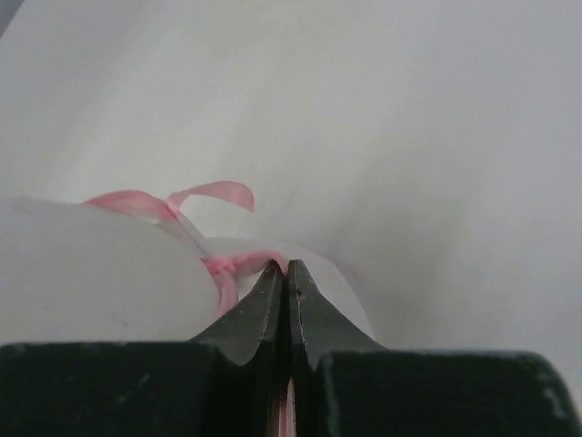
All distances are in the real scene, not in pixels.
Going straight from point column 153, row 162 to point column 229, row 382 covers 35.1 centimeters.
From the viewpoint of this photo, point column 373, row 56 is 30.0 centimeters away.
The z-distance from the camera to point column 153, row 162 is 36.4 centimeters.
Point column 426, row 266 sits 24.2 centimeters from the camera.
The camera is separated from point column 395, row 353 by 3.4 centimeters.
